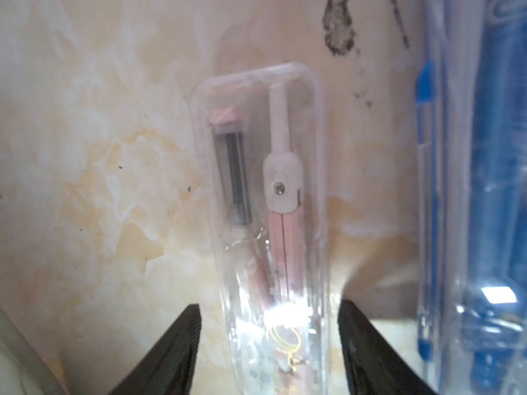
Q: how far are the fingertips from the case at [258, 111], in cm? Answer in JSON. -> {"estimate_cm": 8.2}
